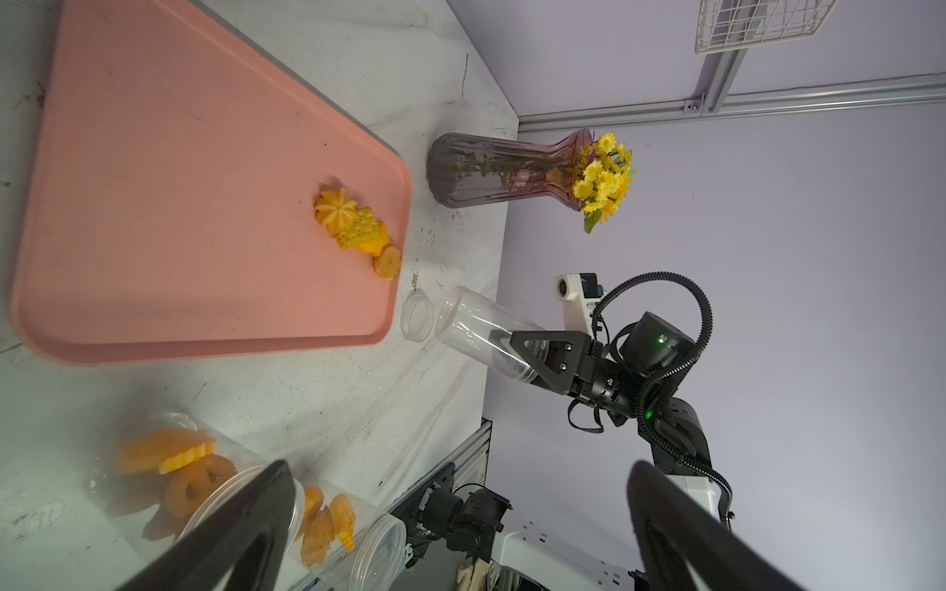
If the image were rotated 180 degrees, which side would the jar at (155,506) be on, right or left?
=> Right.
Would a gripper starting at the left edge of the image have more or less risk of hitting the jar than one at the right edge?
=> More.
